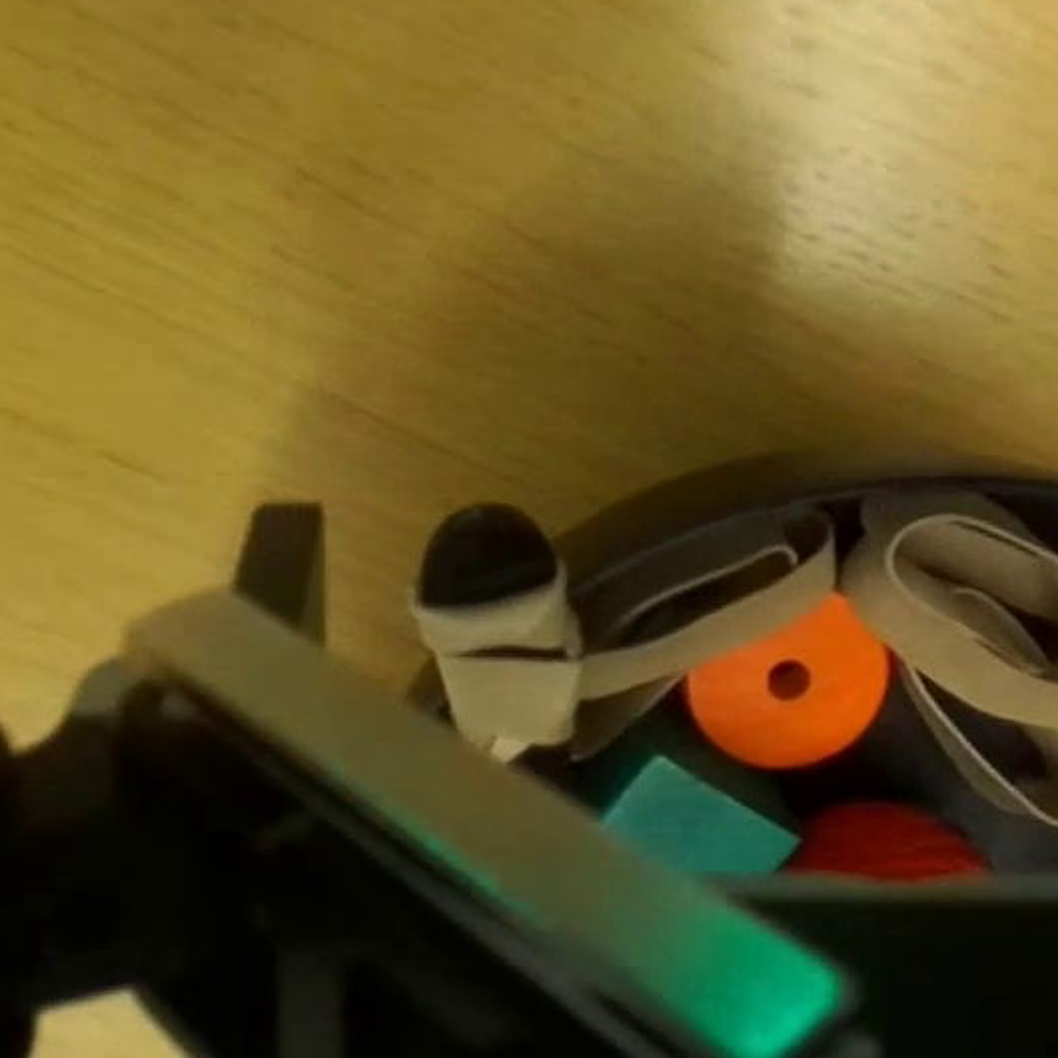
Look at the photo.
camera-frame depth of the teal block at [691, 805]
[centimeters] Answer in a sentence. Measured from the camera, the teal block at [691, 805] is 23.6 cm away.
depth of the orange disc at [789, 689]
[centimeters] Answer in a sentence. Measured from the camera, the orange disc at [789, 689] is 24.2 cm away.
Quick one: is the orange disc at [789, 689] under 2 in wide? yes
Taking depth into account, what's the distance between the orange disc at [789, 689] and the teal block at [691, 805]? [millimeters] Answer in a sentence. The orange disc at [789, 689] and the teal block at [691, 805] are 25 mm apart.
